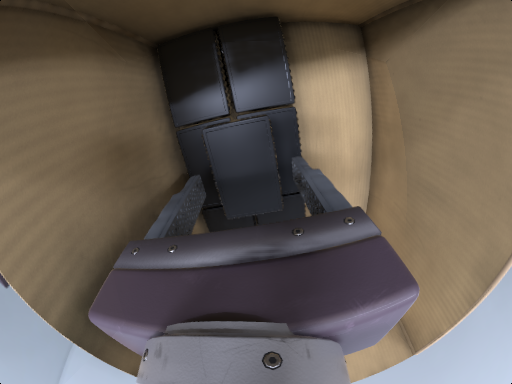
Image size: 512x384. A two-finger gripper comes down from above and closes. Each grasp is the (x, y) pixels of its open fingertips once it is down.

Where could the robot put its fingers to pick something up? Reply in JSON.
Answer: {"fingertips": [[208, 172], [284, 158]]}

